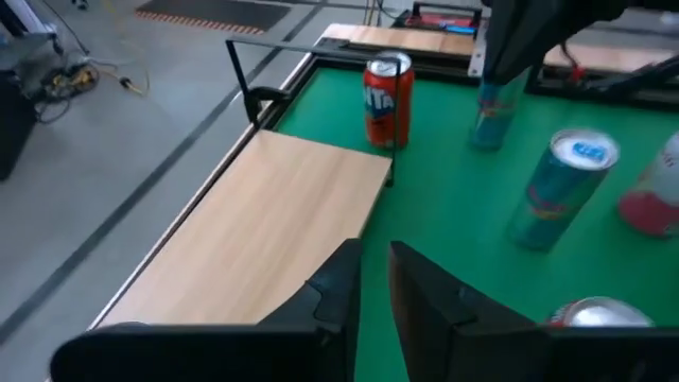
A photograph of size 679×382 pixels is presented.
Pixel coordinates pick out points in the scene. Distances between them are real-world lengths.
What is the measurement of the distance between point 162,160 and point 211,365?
1977mm

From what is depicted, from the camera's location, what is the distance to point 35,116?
2080 millimetres

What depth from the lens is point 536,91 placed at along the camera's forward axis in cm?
54.9

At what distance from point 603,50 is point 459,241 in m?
0.502

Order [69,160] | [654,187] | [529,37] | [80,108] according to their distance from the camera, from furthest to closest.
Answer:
[80,108], [69,160], [654,187], [529,37]

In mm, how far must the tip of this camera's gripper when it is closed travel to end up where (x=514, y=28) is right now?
134

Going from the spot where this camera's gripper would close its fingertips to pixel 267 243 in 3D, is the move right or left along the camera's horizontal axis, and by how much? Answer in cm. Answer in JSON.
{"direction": "left", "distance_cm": 9.0}

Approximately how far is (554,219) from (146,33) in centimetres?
325.2

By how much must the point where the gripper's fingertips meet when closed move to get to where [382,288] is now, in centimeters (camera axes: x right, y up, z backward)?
(3.3, -8.2, -25.9)

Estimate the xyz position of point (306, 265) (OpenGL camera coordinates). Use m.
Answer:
(-0.037, -0.072, -0.345)

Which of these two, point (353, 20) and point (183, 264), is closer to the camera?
point (183, 264)

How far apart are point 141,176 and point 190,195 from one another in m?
0.335

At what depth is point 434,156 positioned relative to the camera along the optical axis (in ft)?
1.595

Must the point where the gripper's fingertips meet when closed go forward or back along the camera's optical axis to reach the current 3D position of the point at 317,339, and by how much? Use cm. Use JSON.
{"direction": "back", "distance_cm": 7.5}

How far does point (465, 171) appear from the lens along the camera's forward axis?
46.4cm

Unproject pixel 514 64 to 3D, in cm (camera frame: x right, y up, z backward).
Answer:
(8.1, 6.1, -16.0)

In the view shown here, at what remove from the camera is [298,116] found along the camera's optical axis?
1.880 feet

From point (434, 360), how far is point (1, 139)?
99.52 inches

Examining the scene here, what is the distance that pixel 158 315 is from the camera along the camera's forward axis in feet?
1.059

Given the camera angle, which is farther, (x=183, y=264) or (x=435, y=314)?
(x=183, y=264)

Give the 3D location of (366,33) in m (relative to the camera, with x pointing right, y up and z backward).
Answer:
(0.049, 0.333, -0.709)

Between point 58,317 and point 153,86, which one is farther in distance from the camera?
point 153,86

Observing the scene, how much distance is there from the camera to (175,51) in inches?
98.65

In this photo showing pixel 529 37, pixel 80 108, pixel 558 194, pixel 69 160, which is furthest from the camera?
pixel 80 108

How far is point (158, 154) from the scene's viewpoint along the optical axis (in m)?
1.809

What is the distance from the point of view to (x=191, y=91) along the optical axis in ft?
7.094

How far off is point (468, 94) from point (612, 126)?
0.209 meters
